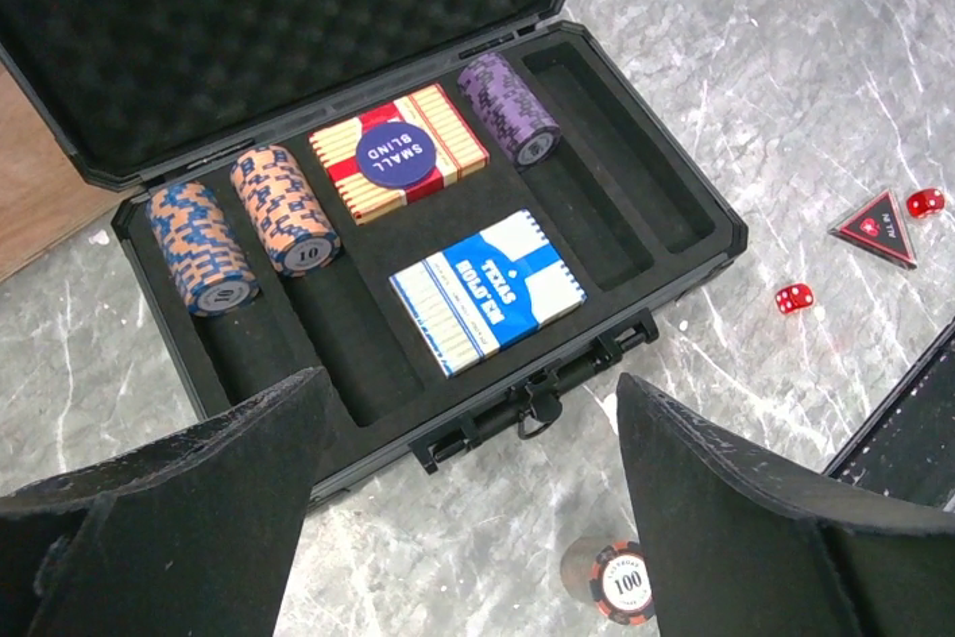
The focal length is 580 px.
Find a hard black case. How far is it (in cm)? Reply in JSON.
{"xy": [173, 77], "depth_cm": 34.3}
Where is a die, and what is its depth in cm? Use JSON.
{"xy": [796, 296], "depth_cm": 40.8}
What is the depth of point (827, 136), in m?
0.473
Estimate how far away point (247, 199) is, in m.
0.334
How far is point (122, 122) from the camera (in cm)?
33.9
